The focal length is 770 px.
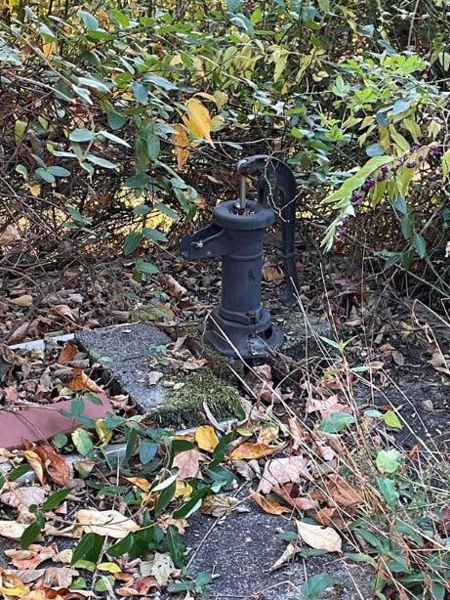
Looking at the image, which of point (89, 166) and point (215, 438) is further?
point (215, 438)

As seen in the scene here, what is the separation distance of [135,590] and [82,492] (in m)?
0.41

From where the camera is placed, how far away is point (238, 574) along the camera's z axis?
185 cm

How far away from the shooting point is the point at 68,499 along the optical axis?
2055mm

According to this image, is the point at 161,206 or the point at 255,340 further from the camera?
the point at 255,340

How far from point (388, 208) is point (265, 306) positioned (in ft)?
2.07

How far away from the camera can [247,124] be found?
3.15m

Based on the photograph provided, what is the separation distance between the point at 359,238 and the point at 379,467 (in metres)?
1.65

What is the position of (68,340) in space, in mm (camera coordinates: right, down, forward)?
(-572, 148, 2799)

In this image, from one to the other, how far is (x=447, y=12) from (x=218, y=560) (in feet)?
7.69

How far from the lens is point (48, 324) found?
9.71ft

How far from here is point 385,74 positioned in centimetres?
225

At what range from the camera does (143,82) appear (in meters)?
2.11

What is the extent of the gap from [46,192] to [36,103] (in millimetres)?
578

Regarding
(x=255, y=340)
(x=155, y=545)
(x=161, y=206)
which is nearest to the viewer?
(x=155, y=545)

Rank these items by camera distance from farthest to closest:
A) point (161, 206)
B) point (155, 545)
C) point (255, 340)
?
point (255, 340) > point (161, 206) > point (155, 545)

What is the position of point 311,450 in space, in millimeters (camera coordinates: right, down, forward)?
(251, 434, 2229)

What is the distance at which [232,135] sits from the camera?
3.32 meters

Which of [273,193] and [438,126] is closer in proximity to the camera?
[438,126]

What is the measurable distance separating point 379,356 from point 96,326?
109 centimetres

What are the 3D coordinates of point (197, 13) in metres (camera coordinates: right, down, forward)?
(-0.12, -1.21, 3.25)

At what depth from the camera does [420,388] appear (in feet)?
8.86

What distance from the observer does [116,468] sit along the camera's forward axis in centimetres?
219
